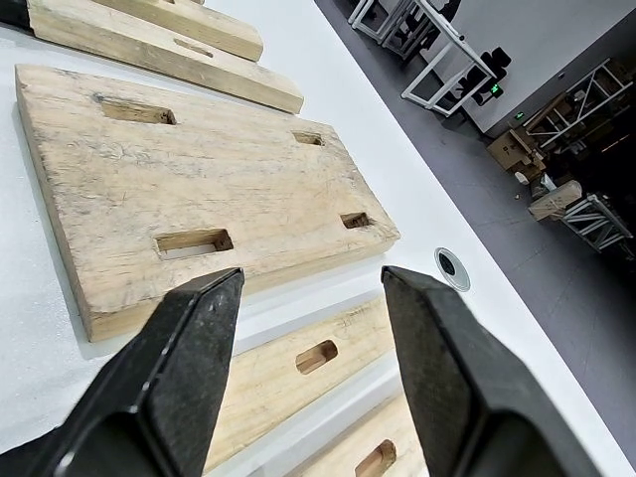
Operator: In three-dimensional space, how far apart are the seat board at (198,190) and the slotted leg at (298,367)? No need to be exact.
Robot: 111 millimetres
Operator: What's the distance to the seat board at (198,190) from the camera position? No need to be exact.
Robot: 166 millimetres
Operator: How much distance separates the camera from the slotted leg at (298,367)? No need to be exact.
Robot: 161 millimetres
